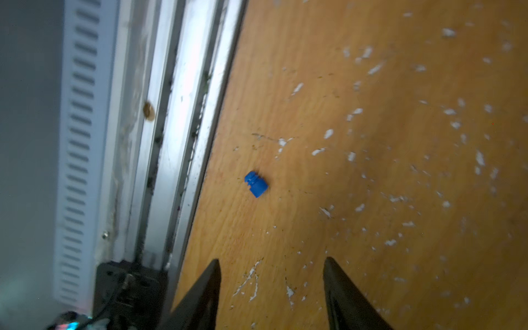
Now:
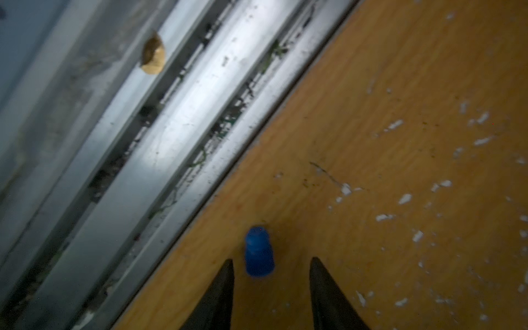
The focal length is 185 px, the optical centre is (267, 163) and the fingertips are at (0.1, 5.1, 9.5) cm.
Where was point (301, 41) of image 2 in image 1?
[216, 67]
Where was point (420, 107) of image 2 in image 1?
[311, 68]
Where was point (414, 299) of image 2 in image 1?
[370, 203]
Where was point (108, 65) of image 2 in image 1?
[133, 125]
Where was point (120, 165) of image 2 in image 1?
[156, 172]
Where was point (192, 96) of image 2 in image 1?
[173, 124]
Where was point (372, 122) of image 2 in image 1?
[281, 92]
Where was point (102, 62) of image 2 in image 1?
[130, 125]
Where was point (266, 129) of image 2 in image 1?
[219, 124]
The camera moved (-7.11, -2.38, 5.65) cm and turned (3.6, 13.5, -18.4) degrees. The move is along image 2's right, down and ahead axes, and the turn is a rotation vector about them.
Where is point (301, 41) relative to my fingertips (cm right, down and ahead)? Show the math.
Match in image 1: (216, 67)
Lens distortion: small
Without the rotation = (216, 67) rotated by (-3.6, -13.5, 18.4) degrees = (203, 56)
Parallax in x = 203 − 301 = -98 px
Pixels from centre = 203 − 267 = -64 px
Depth = (focal length × move right − pixels from centre × move ahead) / parallax = (185 × (-7.11) − (-64) × 5.65) / (-98) = (-1315.35 − (-361.6)) / (-98) = -953.75 / (-98) = 9.7 cm
Right of the camera ≈ 1.8 cm
Down from the camera ≈ -6.0 cm
From the fingertips = (right, down, depth) − fingertips = (1.8, -6.0, 9.7) − (0.1, 5.1, 9.5) = (1.7, -11.1, 0.2) cm
Between the fingers? no
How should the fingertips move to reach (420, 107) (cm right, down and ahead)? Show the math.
Match in image 1: (311, 68)
Lens distortion: small
Without the rotation = (311, 68) rotated by (-3.6, -13.5, 18.4) degrees = (291, 96)
Parallax in x = 291 − 420 = -129 px
Pixels from centre = 291 − 267 = 24 px
Depth = (focal length × move right − pixels from centre × move ahead) / parallax = (185 × (-7.11) − 24 × 5.65) / (-129) = (-1315.35 − 135.6) / (-129) = -1450.95 / (-129) = 11.2 cm
Right of the camera ≈ 9.2 cm
Down from the camera ≈ -3.2 cm
From the fingertips = (right, down, depth) − fingertips = (9.2, -3.2, 11.2) − (0.1, 5.1, 9.5) = (9.1, -8.3, 1.7) cm
Between the fingers? no
